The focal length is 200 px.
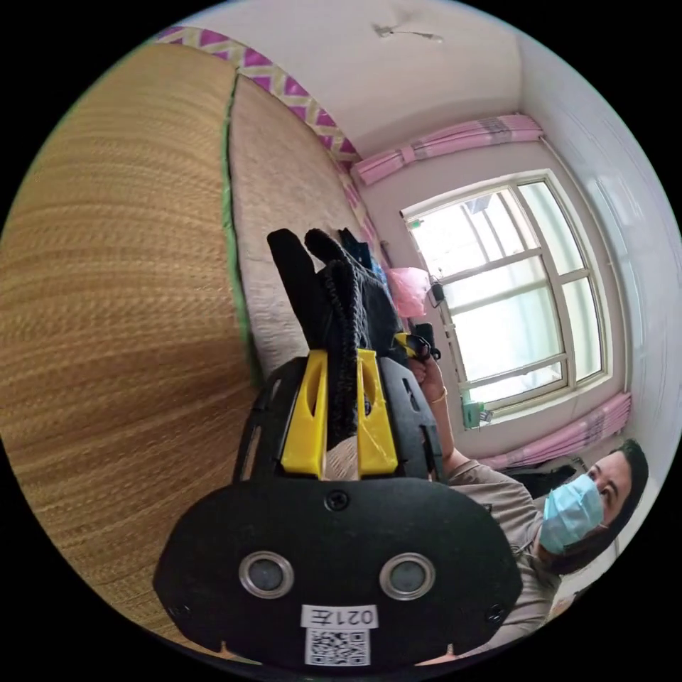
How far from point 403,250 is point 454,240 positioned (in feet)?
1.768

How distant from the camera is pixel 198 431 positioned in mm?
172

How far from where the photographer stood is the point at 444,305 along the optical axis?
1679mm

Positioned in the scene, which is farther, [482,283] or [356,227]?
[482,283]

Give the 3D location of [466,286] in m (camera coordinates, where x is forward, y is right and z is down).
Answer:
(1.633, 1.170, -0.556)

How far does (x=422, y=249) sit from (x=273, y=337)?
6.238ft

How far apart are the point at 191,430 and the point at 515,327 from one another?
2257mm

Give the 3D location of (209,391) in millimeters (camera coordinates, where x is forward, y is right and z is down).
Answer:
(198, -153, 53)

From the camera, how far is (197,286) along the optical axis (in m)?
0.210

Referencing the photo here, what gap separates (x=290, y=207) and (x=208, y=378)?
51.3 centimetres

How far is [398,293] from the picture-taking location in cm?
121.3

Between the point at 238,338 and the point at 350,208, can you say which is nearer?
the point at 238,338

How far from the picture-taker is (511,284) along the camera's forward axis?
56.83 inches

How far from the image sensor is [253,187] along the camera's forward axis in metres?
0.352

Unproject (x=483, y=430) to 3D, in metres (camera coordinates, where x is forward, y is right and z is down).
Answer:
(1.520, 1.335, 0.806)

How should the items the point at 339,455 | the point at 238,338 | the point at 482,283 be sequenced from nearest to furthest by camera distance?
the point at 238,338 → the point at 339,455 → the point at 482,283

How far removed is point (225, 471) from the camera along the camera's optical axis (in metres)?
0.182

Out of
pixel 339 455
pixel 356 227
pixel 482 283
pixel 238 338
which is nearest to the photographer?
pixel 238 338

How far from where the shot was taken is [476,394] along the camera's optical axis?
1.695m

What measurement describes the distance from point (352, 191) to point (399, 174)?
0.611m

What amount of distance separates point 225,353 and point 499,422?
212.7 cm

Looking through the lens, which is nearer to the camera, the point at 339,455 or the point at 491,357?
the point at 339,455

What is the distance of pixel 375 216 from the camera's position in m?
1.703
